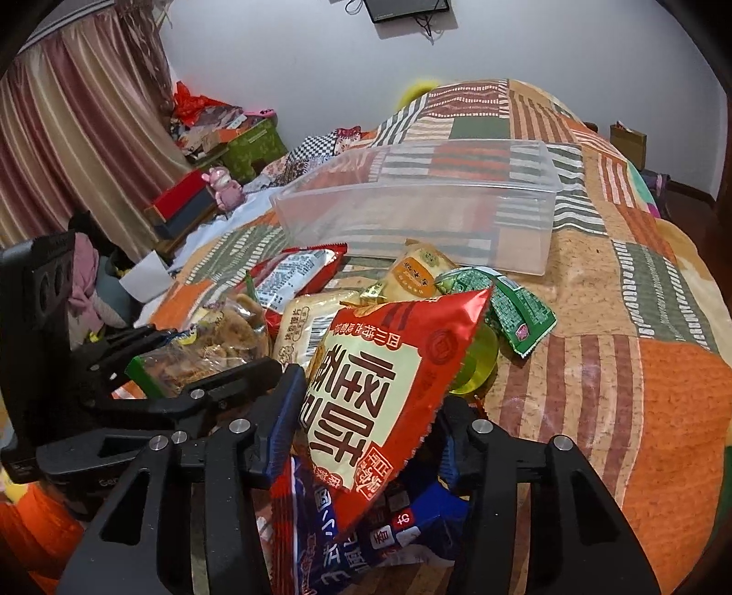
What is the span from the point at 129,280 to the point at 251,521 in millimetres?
919

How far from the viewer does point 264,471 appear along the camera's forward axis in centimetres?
6.3

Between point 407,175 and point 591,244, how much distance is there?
0.28 meters

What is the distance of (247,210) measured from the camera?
867mm

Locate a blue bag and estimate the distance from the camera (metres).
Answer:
(366, 539), 0.067 metres

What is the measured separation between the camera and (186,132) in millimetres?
1442

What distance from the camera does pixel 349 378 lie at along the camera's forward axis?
89 millimetres

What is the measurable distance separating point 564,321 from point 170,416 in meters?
0.23

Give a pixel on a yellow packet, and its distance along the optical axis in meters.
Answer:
(416, 270), 0.176 meters

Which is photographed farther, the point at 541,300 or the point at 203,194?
the point at 203,194

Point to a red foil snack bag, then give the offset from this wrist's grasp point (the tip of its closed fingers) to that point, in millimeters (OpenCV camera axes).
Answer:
[389,380], offset (8, -15, -51)

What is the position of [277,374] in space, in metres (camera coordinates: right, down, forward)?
(-0.043, 0.038, 0.145)

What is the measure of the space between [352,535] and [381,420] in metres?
0.04

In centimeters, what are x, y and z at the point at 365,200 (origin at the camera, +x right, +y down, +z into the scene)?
(0.6, -8.3, 21.8)

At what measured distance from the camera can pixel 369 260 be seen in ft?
0.85

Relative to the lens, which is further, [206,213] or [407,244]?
[206,213]

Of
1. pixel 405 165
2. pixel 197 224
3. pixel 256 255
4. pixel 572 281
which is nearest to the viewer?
pixel 572 281

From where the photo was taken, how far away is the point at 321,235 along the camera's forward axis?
27.3cm

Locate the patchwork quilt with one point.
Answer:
(641, 320)

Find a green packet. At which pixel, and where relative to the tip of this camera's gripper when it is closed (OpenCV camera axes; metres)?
[517,306], offset (0.097, -0.035, 0.026)

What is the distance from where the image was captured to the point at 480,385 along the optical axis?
0.451 feet

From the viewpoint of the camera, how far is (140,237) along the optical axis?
129.0cm
